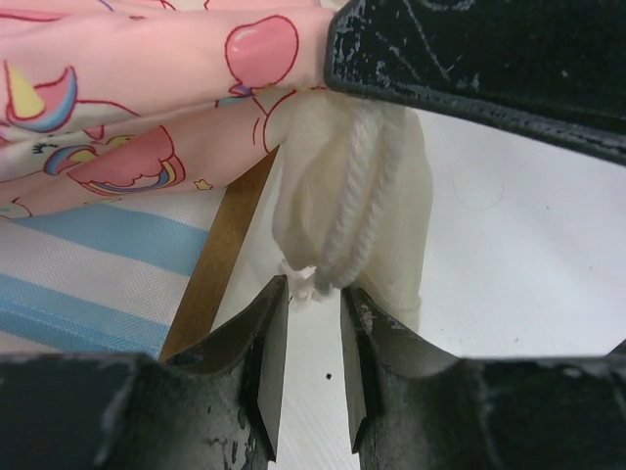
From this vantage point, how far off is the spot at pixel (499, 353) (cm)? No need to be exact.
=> About 26 centimetres from the camera.
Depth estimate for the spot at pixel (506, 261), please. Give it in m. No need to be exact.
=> That's 0.27 metres.
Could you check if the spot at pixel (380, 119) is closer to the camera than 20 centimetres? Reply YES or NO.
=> YES
